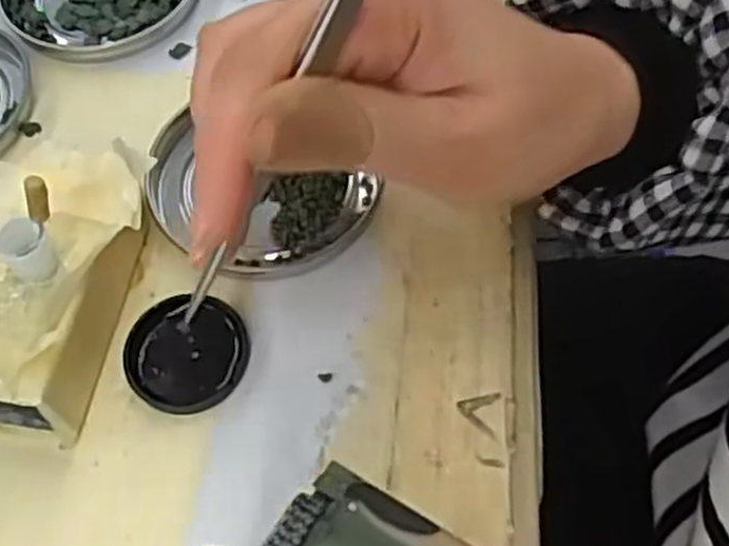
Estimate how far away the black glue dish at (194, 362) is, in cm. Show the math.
Edge pixels: (122, 354), (250, 354)
Actual size ≈ 3.9 cm
Size in the image = 250 − 122 = 128 px
Focal length ≈ 840 px
Distance = focal length × actual size ÷ size in the image = 840 × 3.9 ÷ 128 = 25.6 cm
